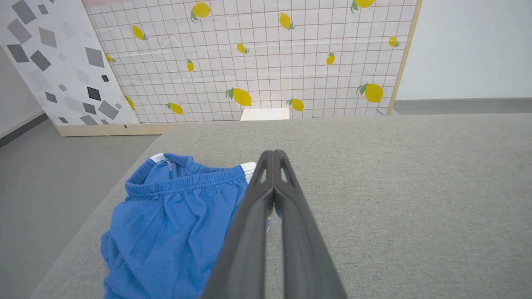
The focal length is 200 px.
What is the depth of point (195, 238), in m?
0.185
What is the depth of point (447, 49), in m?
0.903
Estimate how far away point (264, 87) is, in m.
0.894
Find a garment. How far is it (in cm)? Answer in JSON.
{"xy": [163, 238], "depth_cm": 18.8}
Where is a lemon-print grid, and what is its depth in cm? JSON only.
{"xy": [281, 72], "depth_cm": 84.9}
